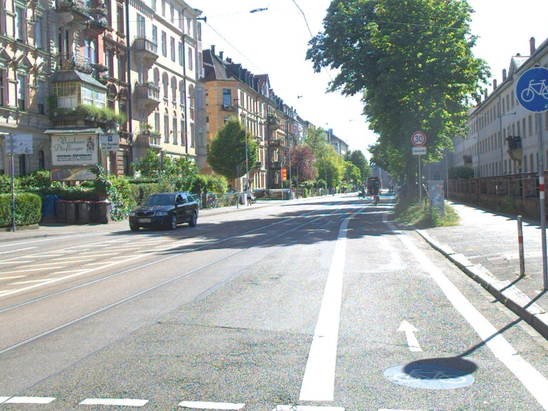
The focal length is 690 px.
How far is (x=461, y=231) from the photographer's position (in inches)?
800

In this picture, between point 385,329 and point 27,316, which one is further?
point 27,316

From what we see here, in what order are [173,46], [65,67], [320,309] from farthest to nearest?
[173,46]
[65,67]
[320,309]

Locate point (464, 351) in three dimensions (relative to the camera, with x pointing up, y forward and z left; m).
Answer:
(-1.36, 6.67, -1.85)

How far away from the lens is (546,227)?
63.6ft

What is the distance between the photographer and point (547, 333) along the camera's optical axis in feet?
24.1

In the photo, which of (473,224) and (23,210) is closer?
(473,224)

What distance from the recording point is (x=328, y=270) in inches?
503

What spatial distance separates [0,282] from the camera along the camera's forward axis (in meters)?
13.3

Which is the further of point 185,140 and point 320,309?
point 185,140

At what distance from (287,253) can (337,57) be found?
25.3 meters

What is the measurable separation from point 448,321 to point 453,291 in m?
2.38

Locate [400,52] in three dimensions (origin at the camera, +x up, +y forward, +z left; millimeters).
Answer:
(6467, 30257, -5592)

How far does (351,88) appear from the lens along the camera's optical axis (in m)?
44.1

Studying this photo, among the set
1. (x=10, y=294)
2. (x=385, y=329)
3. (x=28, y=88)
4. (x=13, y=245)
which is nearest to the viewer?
(x=385, y=329)

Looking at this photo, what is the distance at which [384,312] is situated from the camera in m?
8.53

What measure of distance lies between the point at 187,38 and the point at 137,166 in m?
24.8

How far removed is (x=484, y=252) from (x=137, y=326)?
8904mm

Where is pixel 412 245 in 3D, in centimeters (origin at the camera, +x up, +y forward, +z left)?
(-97, 1769, -357)

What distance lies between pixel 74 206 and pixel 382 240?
68.1ft

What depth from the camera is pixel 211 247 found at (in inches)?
743

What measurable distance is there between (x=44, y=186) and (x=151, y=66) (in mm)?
25501

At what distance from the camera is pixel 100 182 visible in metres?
36.1
